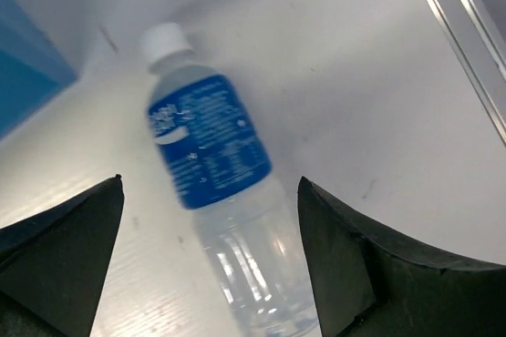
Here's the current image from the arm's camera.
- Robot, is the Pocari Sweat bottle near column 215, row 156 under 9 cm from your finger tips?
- Yep
